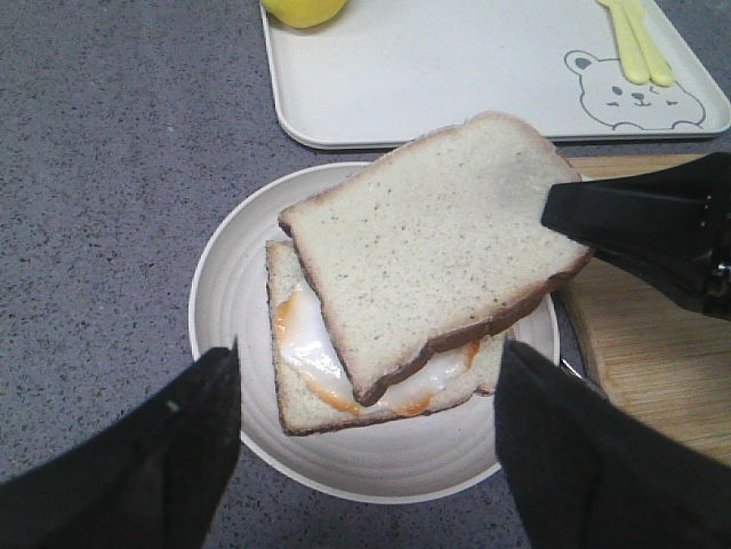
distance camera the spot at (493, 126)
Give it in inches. Depth: 11.2 in.
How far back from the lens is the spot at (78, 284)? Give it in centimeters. It's about 31.0 cm away.
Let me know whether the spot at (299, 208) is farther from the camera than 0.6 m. nope
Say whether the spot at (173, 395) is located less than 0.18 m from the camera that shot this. yep
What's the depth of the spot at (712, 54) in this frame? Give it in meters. It's roughly 0.534 m from the lens.
